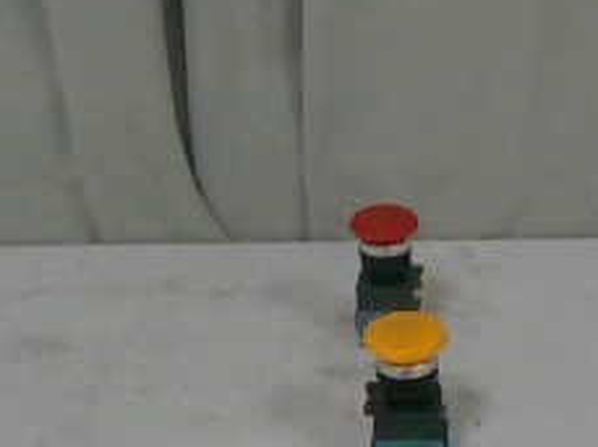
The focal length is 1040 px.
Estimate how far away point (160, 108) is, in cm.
62.9
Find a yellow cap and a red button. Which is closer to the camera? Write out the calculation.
Yellow cap: pixel (403, 338), depth ≈ 46.4 cm
Red button: pixel (379, 226), depth ≈ 56.3 cm
Compare the depths: 46.4 < 56.3
Closer to the camera: yellow cap
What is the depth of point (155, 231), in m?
0.69
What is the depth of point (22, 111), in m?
0.64
